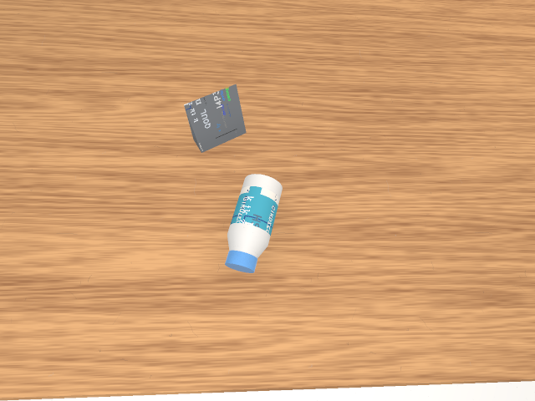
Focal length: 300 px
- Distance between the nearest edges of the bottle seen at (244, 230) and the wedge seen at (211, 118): 7.1 centimeters
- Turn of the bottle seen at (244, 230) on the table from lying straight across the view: 76 degrees
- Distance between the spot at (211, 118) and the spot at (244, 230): 14.5 centimeters
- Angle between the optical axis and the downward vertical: 24 degrees
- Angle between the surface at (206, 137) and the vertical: 20 degrees
